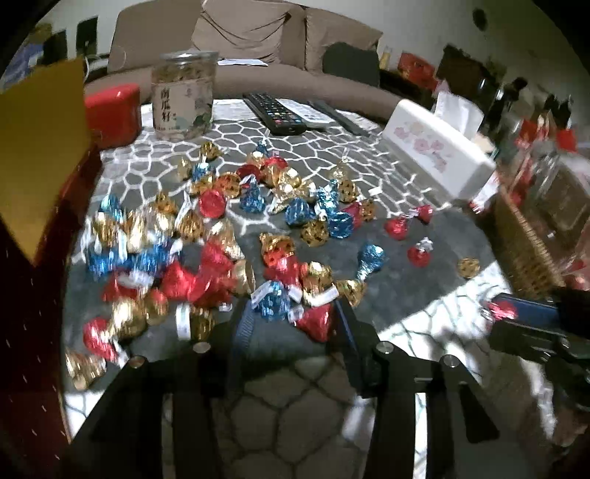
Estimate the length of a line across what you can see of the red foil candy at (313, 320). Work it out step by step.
True span ≈ 1.7 cm
Edges: (313, 307), (313, 339)
Span in pixels = 339 − 307 = 32 px
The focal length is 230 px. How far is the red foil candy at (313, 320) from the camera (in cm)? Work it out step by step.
Distance from the camera = focal length × true span ÷ span in pixels = 230 × 1.7 ÷ 32 = 12.2 cm
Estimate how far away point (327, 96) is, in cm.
78.8
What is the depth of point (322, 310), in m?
0.118
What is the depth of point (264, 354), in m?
0.109
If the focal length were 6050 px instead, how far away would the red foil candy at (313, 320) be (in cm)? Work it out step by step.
Distance from the camera = focal length × true span ÷ span in pixels = 6050 × 1.7 ÷ 32 = 321.4 cm
